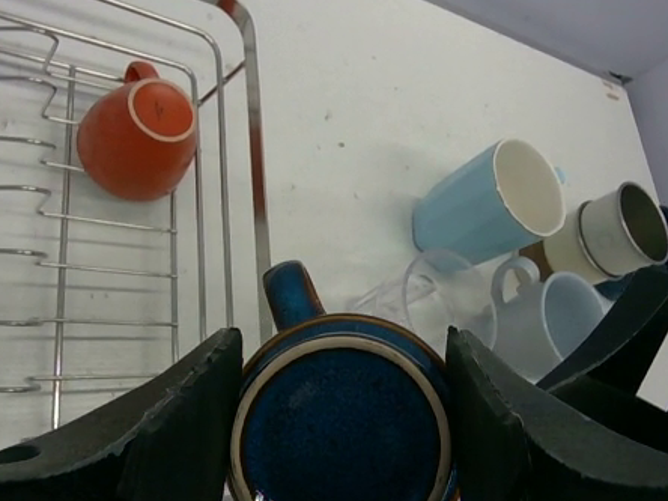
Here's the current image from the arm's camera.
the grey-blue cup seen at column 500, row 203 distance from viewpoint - 43 cm
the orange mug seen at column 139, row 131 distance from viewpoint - 31 cm
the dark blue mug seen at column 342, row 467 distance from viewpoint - 12 cm
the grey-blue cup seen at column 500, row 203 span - 13 cm
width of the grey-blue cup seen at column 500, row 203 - 7 cm
